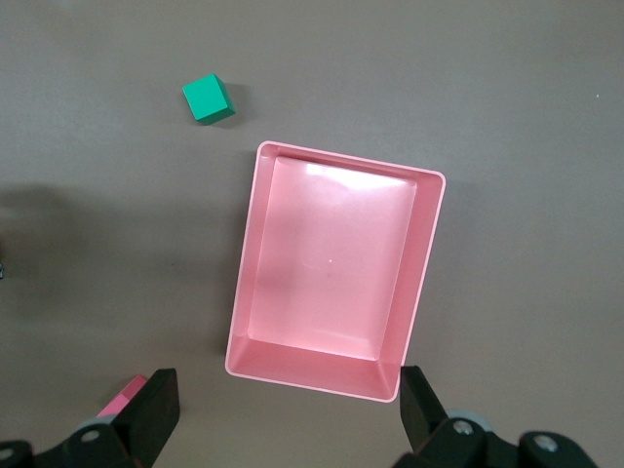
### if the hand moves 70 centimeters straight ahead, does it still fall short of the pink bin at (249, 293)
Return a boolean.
false

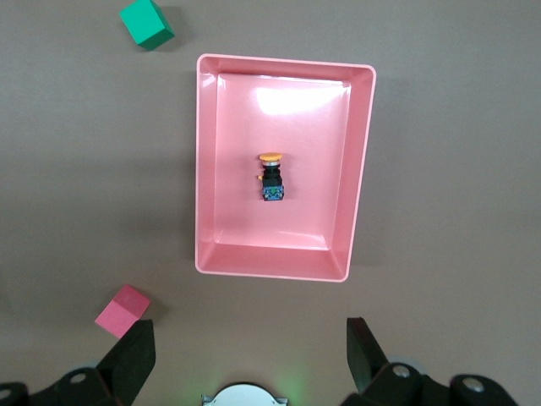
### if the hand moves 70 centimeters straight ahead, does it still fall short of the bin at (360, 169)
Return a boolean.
false

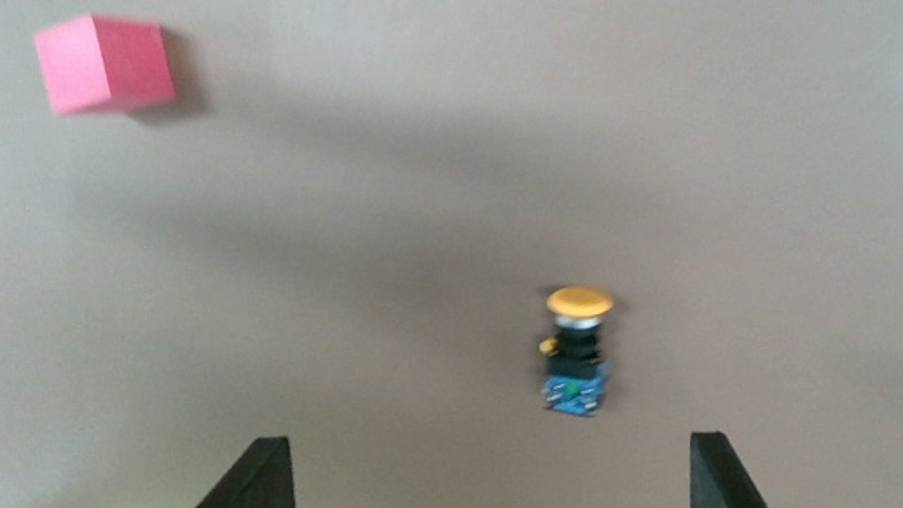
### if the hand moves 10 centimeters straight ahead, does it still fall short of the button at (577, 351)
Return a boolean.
true

